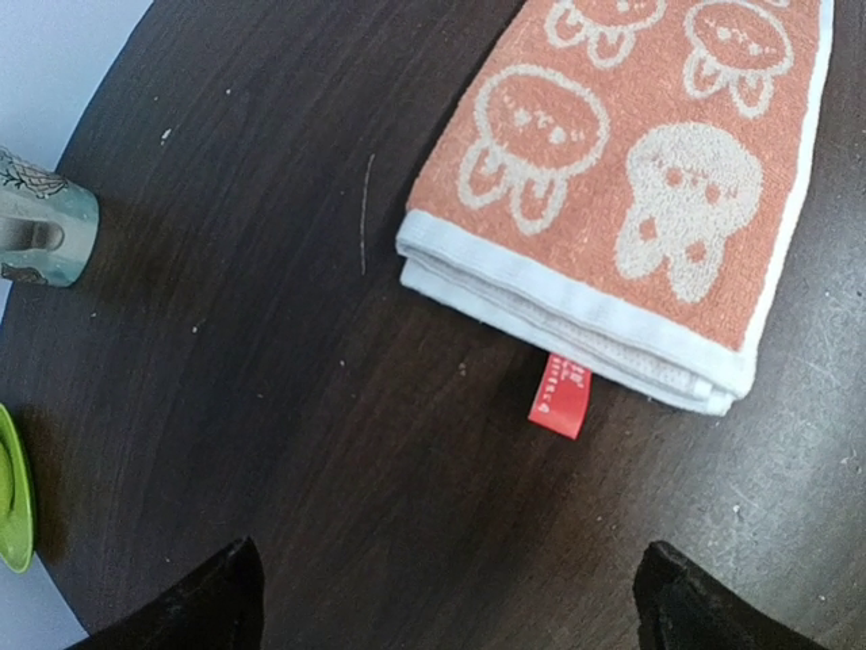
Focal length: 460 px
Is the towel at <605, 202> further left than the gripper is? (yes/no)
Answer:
no
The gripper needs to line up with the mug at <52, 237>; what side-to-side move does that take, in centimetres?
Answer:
Just about 25 cm to the left.
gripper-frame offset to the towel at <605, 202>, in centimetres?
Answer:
It's 5 cm to the right, 7 cm up and 9 cm forward.
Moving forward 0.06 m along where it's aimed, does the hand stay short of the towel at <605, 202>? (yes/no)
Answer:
yes
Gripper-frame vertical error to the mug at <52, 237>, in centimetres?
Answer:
The gripper's vertical error to the mug at <52, 237>, expressed in its own frame, is 6 cm up.
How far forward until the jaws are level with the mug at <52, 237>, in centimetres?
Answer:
Around 15 cm forward.
